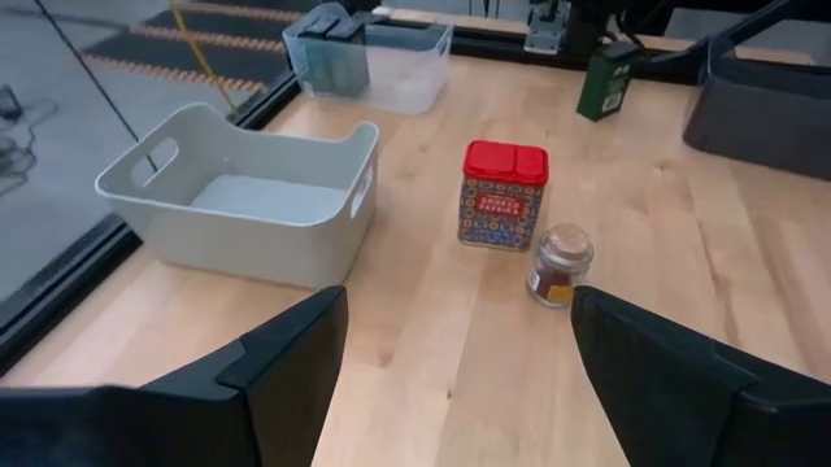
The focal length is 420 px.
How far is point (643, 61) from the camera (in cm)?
59.9
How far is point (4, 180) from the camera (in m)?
1.79
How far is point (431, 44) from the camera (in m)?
0.62
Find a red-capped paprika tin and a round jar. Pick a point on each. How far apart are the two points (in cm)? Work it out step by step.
Red-capped paprika tin: pixel (507, 167), depth ≈ 32.5 cm
Round jar: pixel (564, 254), depth ≈ 29.4 cm
Gap in the image plane ≈ 7.4 cm
Depth gap = 32.5 - 29.4 = 3.1 cm
Total distance = sqrt(gap in the image plane^2 + depth gap^2) = sqrt(7.4^2 + 3.1^2) = 8.0 cm
